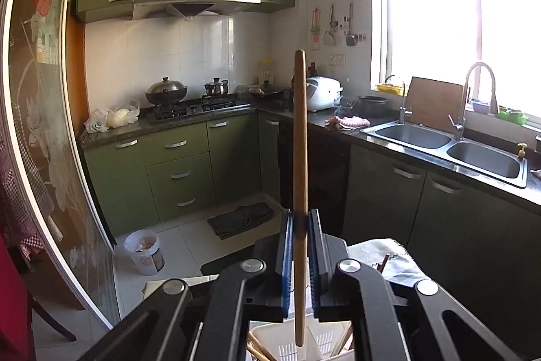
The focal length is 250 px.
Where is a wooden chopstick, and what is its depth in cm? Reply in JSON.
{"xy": [259, 355], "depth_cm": 19.2}
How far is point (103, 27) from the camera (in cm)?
129.4
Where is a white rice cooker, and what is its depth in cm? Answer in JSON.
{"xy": [324, 90], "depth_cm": 155.4}
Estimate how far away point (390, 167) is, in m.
1.004
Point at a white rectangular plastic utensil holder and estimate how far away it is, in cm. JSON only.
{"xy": [277, 337], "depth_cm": 23.1}
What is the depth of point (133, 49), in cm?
151.8
